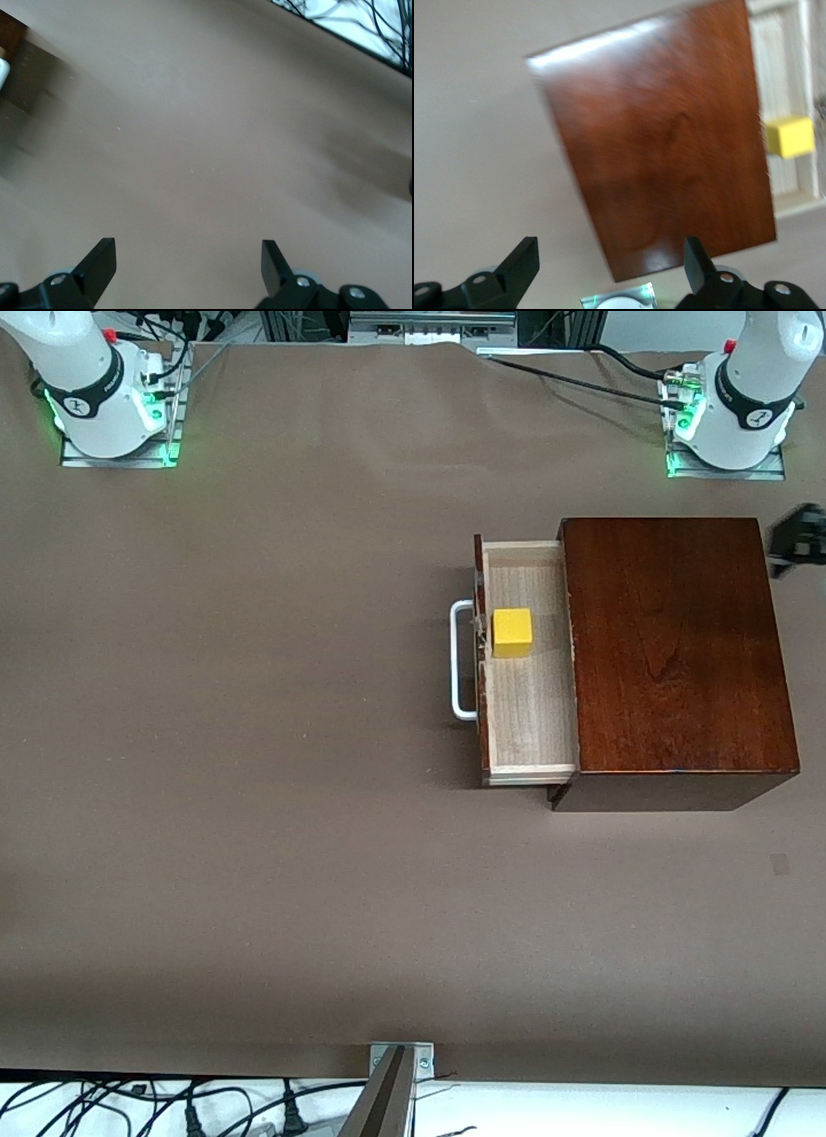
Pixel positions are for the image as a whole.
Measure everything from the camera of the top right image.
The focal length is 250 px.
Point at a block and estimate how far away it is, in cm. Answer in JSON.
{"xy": [789, 136], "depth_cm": 36.6}
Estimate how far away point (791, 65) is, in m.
0.393
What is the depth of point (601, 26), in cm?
46.6
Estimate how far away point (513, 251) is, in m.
0.131
